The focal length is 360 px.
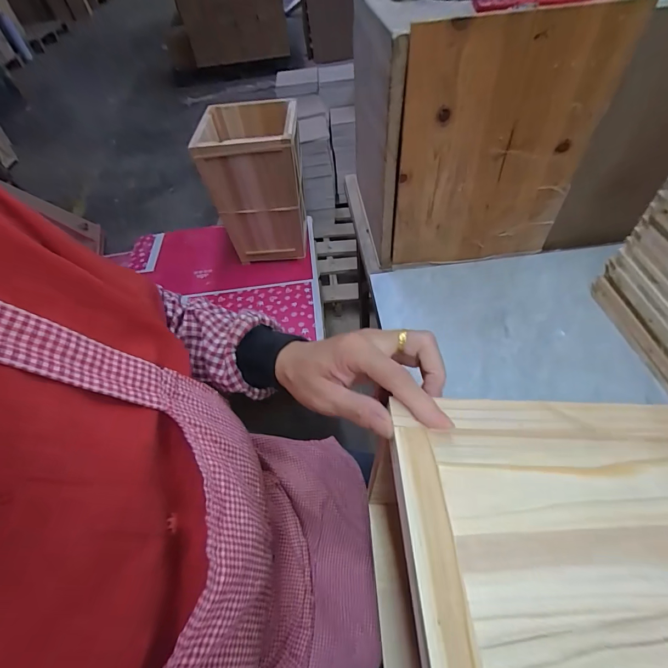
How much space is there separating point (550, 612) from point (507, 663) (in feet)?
0.118

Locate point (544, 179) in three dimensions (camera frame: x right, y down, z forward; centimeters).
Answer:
(33.5, -24.6, 57.8)

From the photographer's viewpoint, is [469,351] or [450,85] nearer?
[450,85]

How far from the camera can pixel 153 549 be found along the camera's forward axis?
0.621ft

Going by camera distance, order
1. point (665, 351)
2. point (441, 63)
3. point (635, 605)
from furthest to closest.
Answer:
point (665, 351)
point (441, 63)
point (635, 605)

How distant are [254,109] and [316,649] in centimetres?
117.3

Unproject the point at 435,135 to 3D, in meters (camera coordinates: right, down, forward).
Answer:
(0.141, -0.278, 0.509)

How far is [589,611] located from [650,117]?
2.285ft

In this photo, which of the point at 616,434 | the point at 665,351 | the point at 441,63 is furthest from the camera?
the point at 665,351

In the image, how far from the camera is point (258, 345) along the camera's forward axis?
332 mm

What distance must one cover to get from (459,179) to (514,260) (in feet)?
0.693

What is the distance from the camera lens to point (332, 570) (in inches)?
21.39

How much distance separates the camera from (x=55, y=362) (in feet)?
0.645

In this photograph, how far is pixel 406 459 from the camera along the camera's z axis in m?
0.234

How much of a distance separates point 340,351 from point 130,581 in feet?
0.579

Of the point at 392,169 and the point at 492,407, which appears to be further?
the point at 392,169

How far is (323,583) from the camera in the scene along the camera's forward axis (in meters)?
0.532

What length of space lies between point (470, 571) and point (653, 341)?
0.511 metres

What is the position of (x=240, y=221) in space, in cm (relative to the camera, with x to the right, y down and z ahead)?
(-26.2, -31.6, 102.0)

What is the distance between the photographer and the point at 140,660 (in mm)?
170

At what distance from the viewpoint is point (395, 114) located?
1.605 ft

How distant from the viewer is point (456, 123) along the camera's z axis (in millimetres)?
505

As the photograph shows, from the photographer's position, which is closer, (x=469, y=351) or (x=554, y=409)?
(x=554, y=409)
